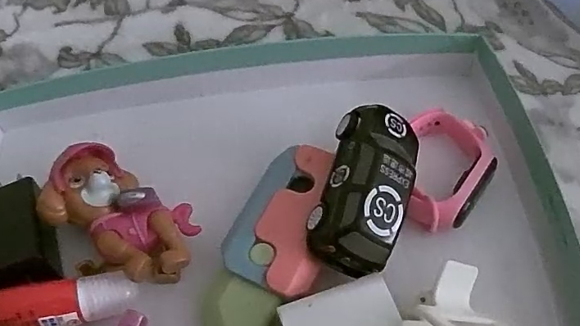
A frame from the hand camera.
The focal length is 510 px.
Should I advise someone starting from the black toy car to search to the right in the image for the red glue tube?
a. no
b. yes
a
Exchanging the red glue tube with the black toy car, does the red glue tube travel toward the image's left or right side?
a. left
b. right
b
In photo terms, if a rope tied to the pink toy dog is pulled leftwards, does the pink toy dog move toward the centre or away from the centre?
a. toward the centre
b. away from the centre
b
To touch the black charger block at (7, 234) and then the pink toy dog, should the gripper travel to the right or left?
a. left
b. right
b
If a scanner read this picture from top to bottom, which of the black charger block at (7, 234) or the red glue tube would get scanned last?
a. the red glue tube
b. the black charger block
a
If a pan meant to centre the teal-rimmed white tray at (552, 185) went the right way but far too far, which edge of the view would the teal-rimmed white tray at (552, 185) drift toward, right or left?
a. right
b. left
b
